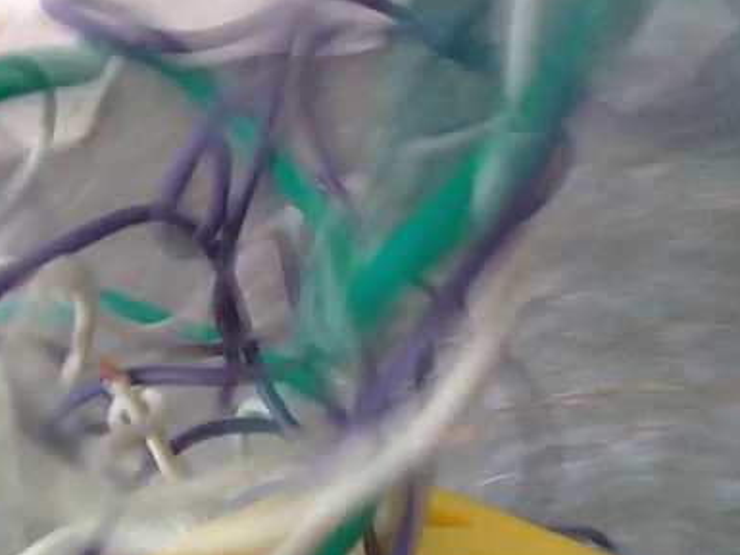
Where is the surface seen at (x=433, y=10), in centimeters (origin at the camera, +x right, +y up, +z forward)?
(3.0, 12.5, 34.5)

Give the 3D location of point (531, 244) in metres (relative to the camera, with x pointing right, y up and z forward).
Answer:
(0.056, 0.011, 0.259)

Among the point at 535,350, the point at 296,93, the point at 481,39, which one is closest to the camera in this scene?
the point at 535,350

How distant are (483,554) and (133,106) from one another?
0.473m

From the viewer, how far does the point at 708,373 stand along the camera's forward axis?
206mm

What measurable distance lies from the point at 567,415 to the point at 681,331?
41 millimetres

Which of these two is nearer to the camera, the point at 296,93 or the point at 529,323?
the point at 529,323

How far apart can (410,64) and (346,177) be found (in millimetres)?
62

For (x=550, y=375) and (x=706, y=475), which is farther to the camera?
(x=550, y=375)

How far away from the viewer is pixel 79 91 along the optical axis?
517 mm

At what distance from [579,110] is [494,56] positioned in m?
0.059

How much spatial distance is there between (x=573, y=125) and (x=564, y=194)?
29mm

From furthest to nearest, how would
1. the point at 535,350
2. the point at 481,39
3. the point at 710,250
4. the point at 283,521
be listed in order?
the point at 481,39, the point at 535,350, the point at 710,250, the point at 283,521

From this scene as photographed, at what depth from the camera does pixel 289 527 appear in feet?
0.257

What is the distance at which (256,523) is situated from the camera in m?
0.080

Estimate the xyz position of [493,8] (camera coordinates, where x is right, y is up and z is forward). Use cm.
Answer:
(5.5, 12.0, 32.6)

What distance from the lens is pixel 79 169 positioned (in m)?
0.500

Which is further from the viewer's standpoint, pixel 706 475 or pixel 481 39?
pixel 481 39

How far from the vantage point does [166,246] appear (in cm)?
40.1

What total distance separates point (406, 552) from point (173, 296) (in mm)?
320

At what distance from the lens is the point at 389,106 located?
338mm

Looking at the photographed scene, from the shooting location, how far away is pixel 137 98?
0.495 m

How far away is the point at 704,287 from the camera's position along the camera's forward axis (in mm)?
217
